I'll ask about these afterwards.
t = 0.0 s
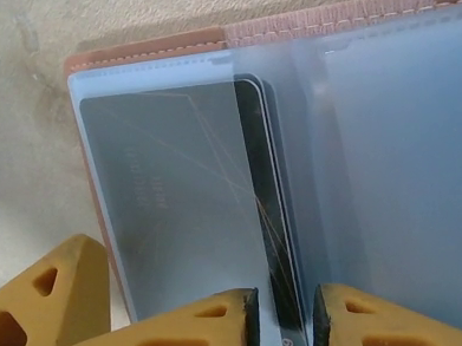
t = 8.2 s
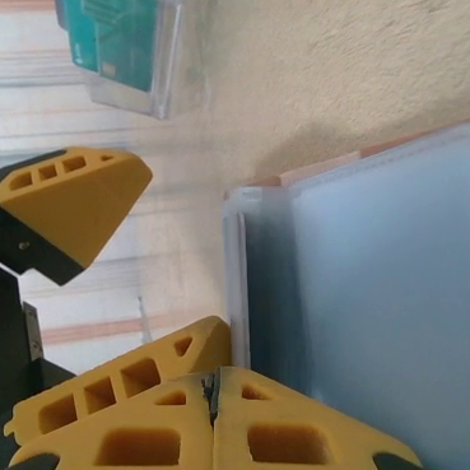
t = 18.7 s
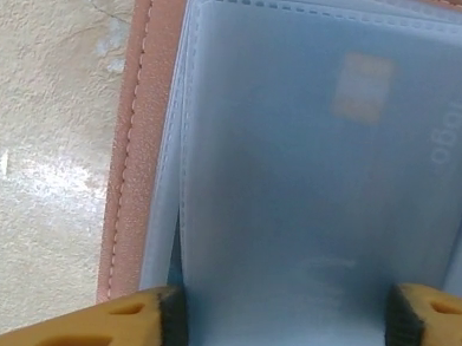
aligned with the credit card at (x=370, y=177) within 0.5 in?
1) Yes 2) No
2
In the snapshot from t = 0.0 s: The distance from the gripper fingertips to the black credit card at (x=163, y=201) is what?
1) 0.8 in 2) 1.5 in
2
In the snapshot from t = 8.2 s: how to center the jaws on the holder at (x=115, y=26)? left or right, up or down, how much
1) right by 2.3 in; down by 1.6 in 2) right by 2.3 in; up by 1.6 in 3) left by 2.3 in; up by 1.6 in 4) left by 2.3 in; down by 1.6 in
3
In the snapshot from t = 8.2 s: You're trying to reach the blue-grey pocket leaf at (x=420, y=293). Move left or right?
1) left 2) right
2
